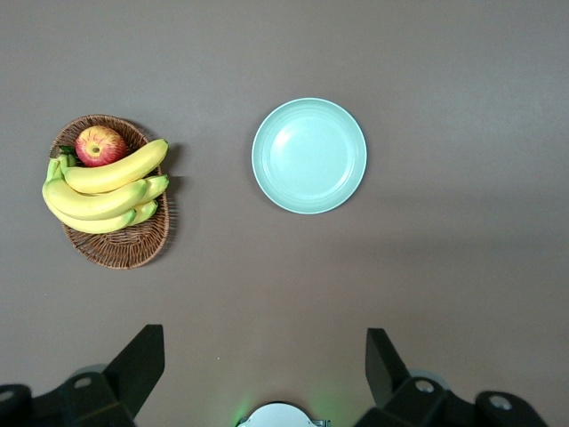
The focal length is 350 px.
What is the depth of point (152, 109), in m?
0.612
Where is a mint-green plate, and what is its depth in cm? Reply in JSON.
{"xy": [308, 156], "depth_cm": 61.3}
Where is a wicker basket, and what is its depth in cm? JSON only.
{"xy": [127, 248], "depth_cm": 65.5}
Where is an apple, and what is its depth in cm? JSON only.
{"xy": [100, 146], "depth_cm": 56.0}
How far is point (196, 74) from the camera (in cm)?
59.8
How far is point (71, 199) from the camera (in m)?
0.551
